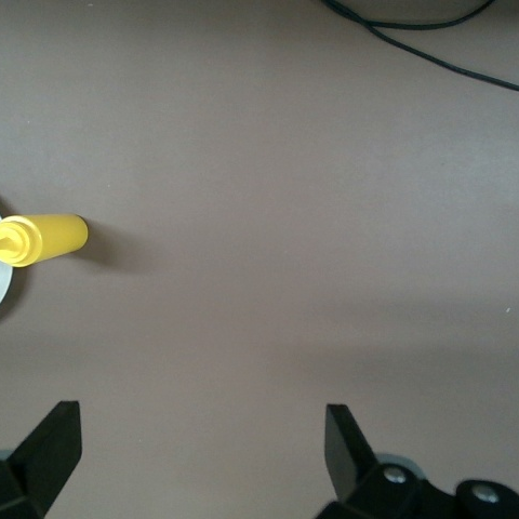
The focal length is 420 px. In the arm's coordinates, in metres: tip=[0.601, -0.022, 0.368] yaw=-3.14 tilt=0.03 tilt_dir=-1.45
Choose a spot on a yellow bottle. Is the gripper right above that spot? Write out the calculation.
Yellow bottle: at (26, 240)
Going straight down, the gripper lands at: (224, 284)
Gap right in the image ≈ -0.177 m
Gap up in the image ≈ 0.062 m
Image right, in the arm's axes = (cos(yaw), sin(yaw)) = (cos(-3.14), sin(-3.14)) = (-1.000, -0.002)
Image up, in the arm's axes = (-sin(yaw), cos(yaw)) = (0.002, -1.000)
Move = gap right × image right + gap up × image up = -0.177 × (-1.000, -0.002) + 0.062 × (0.002, -1.000) = (0.177, -0.062) m
New position = tip + move = (0.601, -0.022) + (0.177, -0.062) = (0.778, -0.084) m
Length of the move = √(0.177² + (-0.062)²) = 0.188 m
Lined up (within 0.02 m)? 0.188 ≥ 0.02, so no
